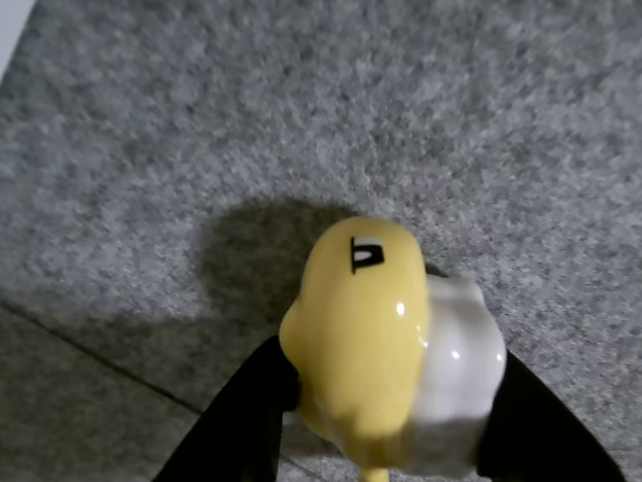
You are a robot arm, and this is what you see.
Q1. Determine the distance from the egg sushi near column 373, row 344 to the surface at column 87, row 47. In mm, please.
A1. Around 141 mm.

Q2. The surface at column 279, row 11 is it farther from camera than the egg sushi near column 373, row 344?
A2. Yes.

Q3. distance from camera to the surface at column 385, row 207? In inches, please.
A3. Around 5 in.

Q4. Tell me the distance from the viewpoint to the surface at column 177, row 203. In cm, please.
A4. Around 12 cm.

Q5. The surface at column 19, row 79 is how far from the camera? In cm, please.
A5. Around 11 cm.

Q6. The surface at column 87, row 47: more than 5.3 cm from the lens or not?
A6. Yes.

